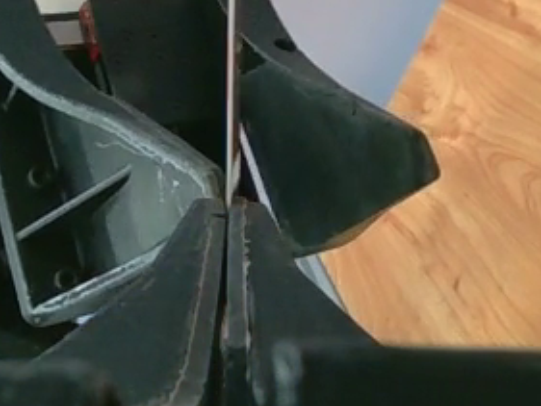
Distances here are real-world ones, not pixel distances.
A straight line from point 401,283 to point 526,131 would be 6 in long.
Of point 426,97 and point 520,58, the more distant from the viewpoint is point 426,97.
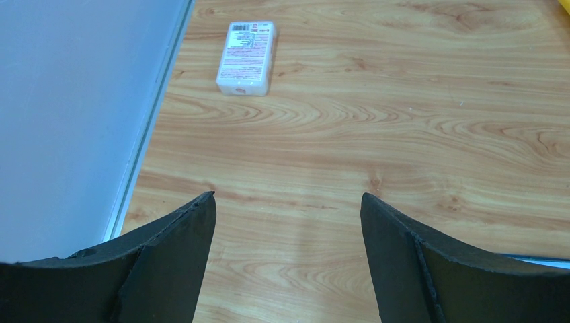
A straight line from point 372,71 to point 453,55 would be 4 in long.
